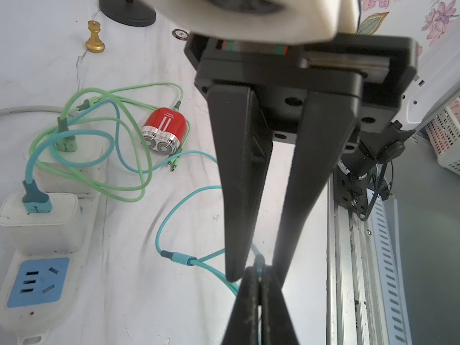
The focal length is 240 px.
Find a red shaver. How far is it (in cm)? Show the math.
Location: (163, 133)
Edges: (154, 150), (176, 109)
Size in the image = sqrt((176 - 154)**2 + (150 - 109)**2) = 47 px
True size ~ 7.0 cm
Distance = focal length * true size / size in the image = 240 * 7.0 / 47 = 35.7 cm
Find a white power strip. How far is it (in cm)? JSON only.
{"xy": [37, 293], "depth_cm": 20.2}
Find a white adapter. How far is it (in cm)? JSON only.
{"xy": [41, 217], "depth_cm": 18.6}
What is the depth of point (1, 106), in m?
0.312
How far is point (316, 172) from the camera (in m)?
0.089
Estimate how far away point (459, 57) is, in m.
0.315
